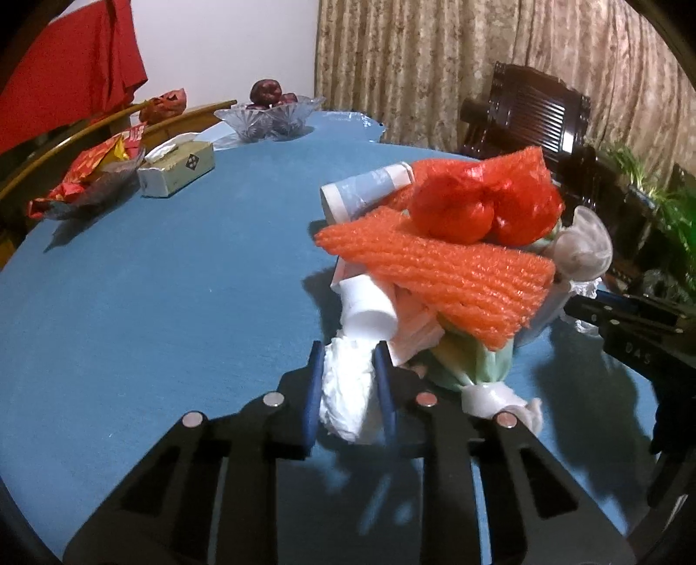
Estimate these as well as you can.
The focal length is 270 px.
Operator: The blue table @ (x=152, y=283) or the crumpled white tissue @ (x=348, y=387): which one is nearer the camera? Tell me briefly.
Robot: Should be the crumpled white tissue.
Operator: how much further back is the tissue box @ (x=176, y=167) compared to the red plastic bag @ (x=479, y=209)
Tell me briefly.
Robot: Roughly 204 mm farther from the camera.
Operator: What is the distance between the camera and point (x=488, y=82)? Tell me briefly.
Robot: Looks like 1282 mm.
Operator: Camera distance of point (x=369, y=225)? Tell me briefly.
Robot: Roughly 156 mm from the viewpoint.
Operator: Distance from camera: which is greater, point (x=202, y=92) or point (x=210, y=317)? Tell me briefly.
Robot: Point (x=202, y=92) is further.
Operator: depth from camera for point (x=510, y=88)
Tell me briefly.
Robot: Around 1136 mm.
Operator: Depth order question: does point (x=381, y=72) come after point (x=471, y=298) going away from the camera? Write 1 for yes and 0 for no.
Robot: 1
